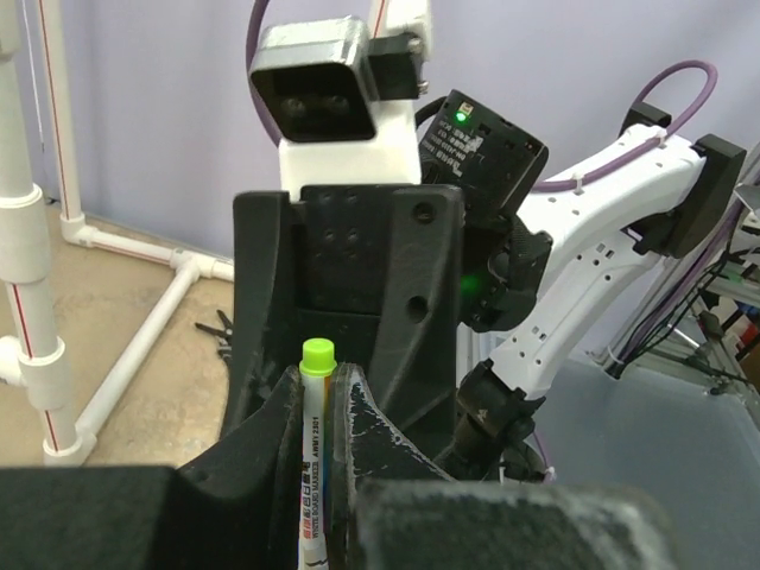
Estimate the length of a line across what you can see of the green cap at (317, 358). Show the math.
True size ≈ 1.0 cm
Endpoints: (317, 339), (317, 377)
Size in pixels = 377 − 339 = 38 px
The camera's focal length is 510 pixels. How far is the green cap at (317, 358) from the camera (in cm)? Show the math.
Depth = focal length × true size ÷ size in pixels = 510 × 1.0 ÷ 38 = 13.4 cm
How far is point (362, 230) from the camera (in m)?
0.196
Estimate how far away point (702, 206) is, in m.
0.420
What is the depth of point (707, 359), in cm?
95.8
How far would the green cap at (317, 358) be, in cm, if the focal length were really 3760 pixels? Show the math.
Depth = focal length × true size ÷ size in pixels = 3760 × 1.0 ÷ 38 = 98.9 cm
